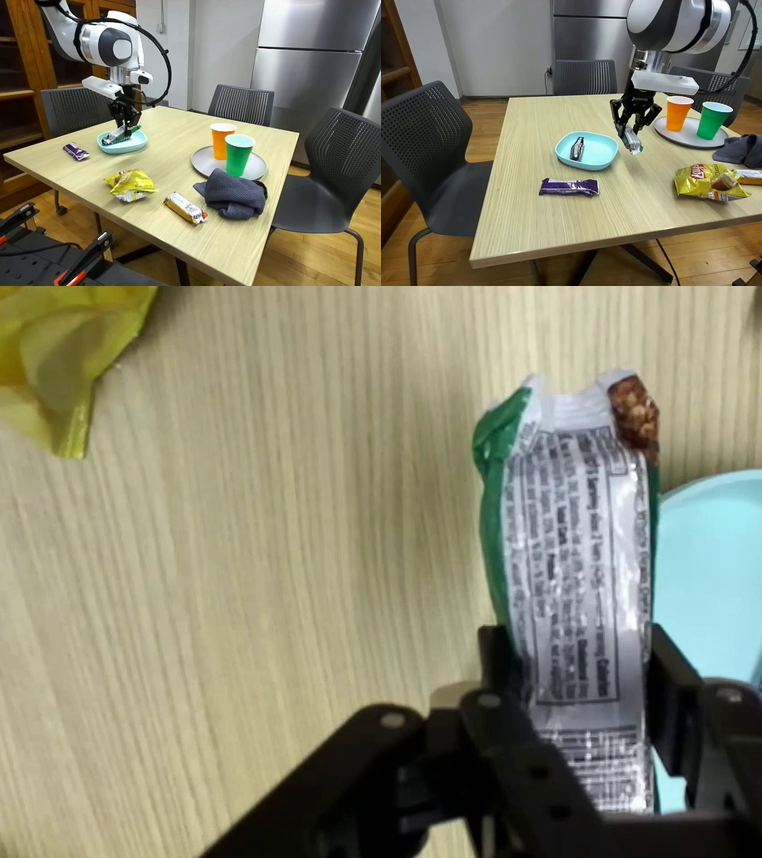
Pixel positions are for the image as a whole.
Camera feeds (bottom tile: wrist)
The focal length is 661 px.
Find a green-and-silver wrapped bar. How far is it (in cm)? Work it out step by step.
Pixel: (577, 523)
Opposite edges: (491, 591), (653, 591)
Apparent size = 653 - 491 = 162 px
Actual size ≈ 3.5 cm
Distance = focal length × actual size / apparent size = 661 × 3.5 / 162 = 14.3 cm
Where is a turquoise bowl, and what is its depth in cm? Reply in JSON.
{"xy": [735, 550], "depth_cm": 26.6}
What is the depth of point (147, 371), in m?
0.218
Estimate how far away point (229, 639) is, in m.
0.252
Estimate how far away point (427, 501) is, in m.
0.244
